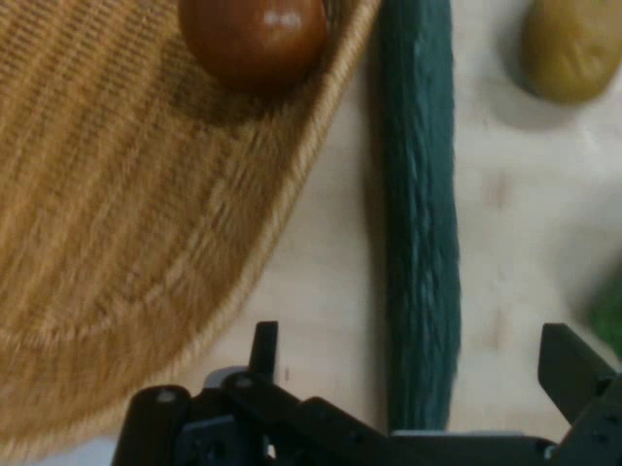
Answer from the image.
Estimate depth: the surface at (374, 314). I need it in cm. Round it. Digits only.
30
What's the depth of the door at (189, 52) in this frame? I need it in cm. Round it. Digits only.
door not visible
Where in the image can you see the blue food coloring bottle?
not in view
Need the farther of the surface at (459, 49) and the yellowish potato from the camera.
surface at (459, 49)
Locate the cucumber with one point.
(418, 243)
